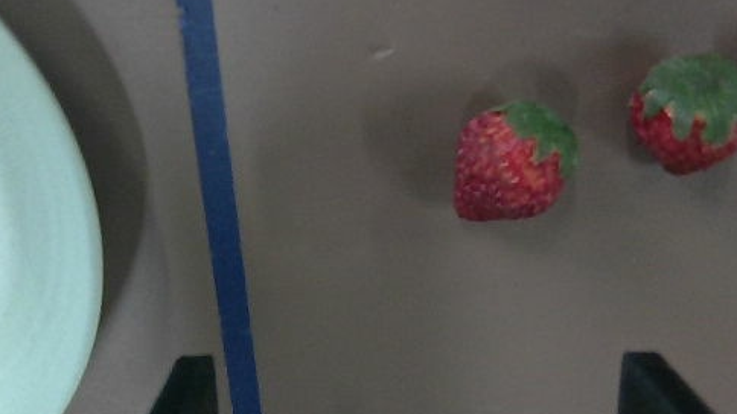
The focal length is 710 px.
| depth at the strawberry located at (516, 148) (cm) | 18.7 |
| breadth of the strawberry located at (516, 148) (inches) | 1.3 |
